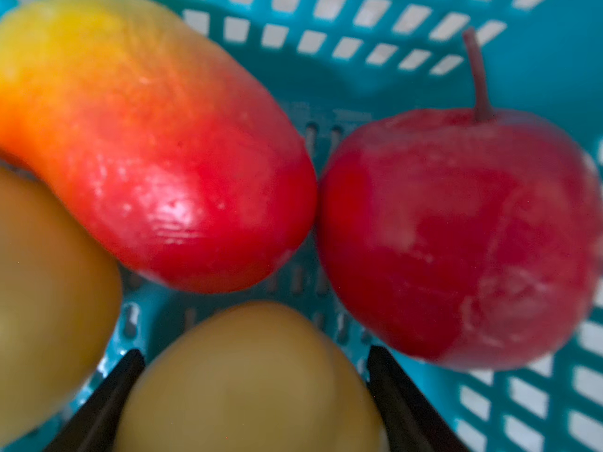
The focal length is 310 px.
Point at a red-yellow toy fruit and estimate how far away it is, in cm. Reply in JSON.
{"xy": [105, 99], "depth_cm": 5.6}
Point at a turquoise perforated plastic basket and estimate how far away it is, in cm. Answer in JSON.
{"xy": [335, 3], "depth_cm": 7.5}
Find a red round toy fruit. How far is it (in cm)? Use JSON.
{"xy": [466, 221], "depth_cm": 6.0}
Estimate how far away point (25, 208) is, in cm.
6.4
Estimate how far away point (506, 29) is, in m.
0.080
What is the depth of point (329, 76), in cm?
10.0
